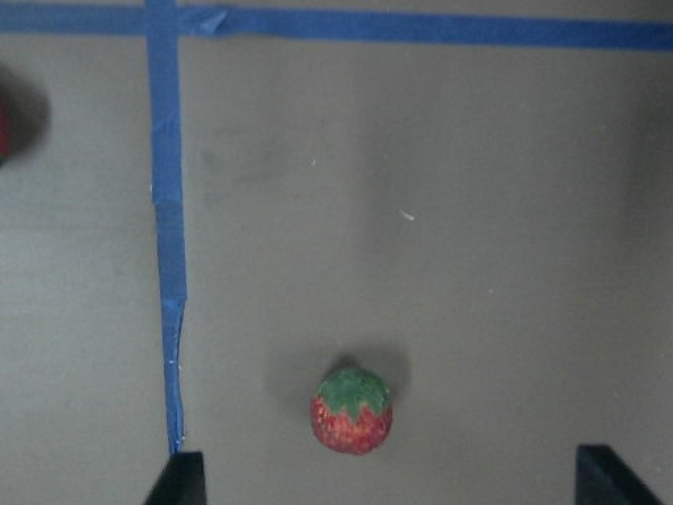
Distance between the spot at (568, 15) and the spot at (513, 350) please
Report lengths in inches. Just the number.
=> 5.3
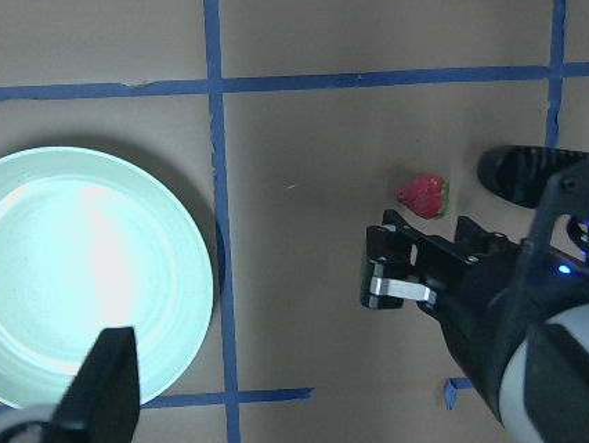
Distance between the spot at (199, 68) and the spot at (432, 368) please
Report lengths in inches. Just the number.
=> 11.4
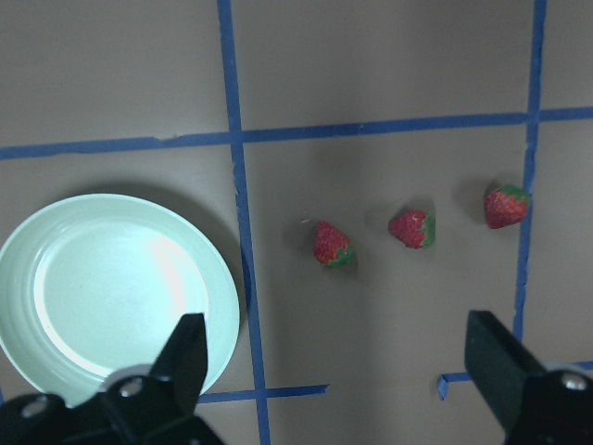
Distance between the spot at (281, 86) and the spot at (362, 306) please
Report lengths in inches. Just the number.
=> 7.9
